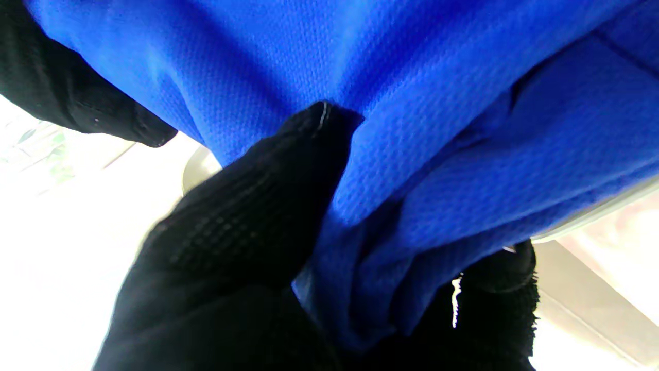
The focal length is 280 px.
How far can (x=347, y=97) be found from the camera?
8.1 cm

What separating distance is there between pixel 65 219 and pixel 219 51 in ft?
1.42

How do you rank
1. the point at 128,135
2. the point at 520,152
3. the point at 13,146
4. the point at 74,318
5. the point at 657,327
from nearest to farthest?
1. the point at 520,152
2. the point at 128,135
3. the point at 657,327
4. the point at 74,318
5. the point at 13,146

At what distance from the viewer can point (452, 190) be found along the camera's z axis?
2.56 inches

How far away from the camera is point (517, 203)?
0.203 ft

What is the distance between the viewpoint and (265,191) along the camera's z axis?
2.59 inches

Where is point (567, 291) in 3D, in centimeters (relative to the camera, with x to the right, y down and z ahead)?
(19.9, 8.6, 23.7)

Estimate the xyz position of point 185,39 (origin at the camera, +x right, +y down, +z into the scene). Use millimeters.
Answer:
(-51, -52, 96)

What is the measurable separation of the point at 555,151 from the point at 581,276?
24.9 cm

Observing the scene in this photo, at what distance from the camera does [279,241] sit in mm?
65

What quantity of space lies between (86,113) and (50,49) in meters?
0.03

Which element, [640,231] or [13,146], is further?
[13,146]

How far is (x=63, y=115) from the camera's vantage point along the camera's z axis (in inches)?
5.36

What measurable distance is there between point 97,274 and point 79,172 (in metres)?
0.14

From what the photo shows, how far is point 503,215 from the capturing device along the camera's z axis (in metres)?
0.06

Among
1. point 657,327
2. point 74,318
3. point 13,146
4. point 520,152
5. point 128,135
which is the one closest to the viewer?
point 520,152

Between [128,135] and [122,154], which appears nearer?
[128,135]

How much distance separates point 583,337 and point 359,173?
0.28 meters

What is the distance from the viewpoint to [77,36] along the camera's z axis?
10.9 cm

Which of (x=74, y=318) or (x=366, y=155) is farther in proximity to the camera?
(x=74, y=318)

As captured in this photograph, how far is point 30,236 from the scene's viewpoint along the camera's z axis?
1.258ft

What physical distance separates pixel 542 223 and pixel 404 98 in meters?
0.05

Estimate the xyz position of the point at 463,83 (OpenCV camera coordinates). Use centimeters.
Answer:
(2.8, -2.3, 6.1)
